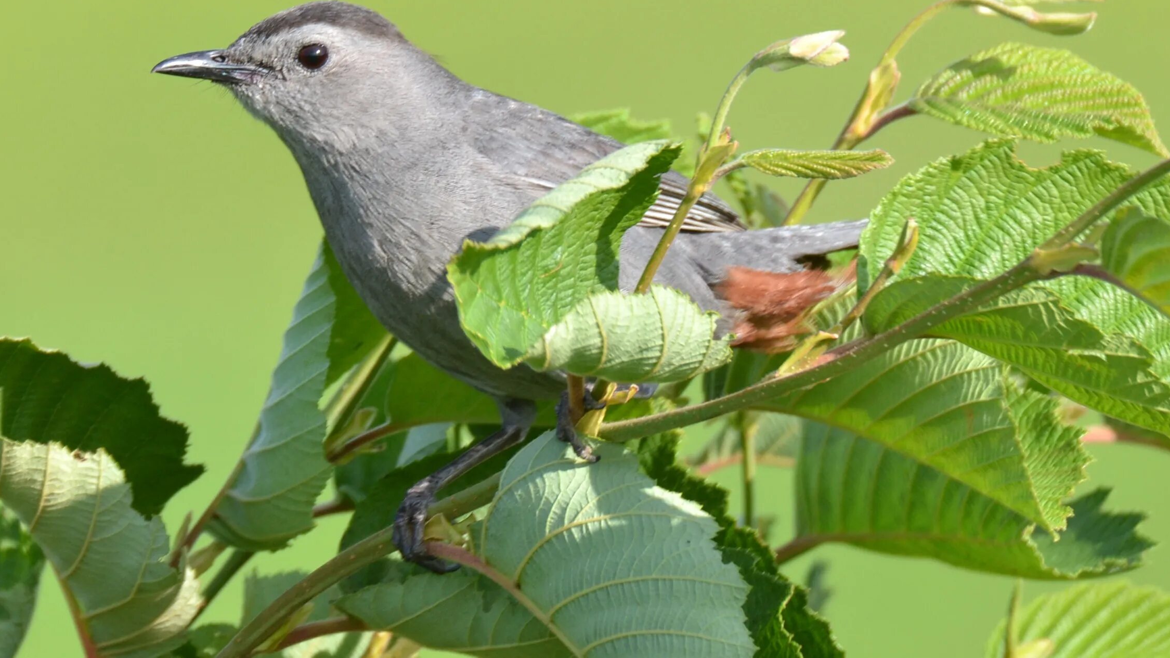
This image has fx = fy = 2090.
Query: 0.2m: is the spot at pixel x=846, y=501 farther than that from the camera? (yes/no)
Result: yes
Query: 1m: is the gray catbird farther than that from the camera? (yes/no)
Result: no
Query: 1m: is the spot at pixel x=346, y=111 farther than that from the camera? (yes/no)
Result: no
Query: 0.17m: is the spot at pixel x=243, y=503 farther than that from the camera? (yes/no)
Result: yes
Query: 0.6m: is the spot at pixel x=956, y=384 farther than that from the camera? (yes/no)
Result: no
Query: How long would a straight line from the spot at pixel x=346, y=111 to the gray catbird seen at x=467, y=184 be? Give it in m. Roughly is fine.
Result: around 0.05m
